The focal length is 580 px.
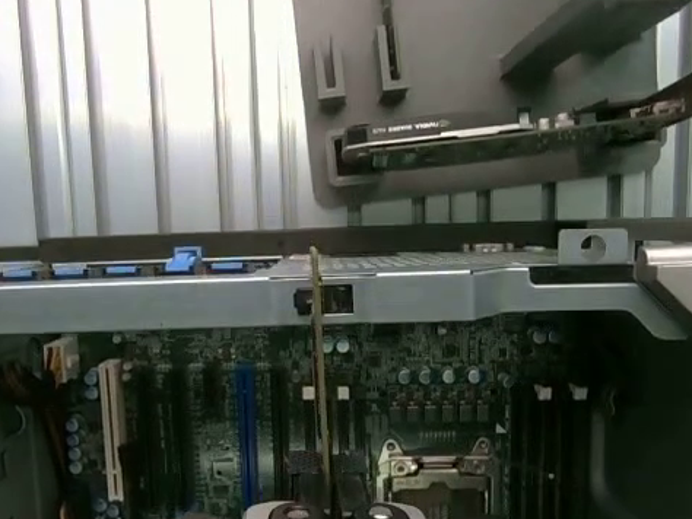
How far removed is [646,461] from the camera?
0.30 metres

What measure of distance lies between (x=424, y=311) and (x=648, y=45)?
261mm

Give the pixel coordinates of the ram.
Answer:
[318, 375]

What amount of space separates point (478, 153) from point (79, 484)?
30.8 cm

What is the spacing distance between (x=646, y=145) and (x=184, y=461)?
1.113ft

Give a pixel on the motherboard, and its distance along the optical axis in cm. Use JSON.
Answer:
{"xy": [447, 389], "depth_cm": 35.0}

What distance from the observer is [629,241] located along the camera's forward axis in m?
0.27

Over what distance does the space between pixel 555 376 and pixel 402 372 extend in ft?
0.30

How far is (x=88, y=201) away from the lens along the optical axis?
0.35m

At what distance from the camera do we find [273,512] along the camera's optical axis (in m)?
0.11

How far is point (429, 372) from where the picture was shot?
0.35 meters

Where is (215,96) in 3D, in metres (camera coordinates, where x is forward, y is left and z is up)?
(0.353, 0.080, 0.100)

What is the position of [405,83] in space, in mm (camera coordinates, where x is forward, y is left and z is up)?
(329, -32, 97)

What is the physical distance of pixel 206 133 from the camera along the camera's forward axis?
354 mm

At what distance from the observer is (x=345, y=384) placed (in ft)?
1.13

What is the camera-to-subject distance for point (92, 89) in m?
0.35
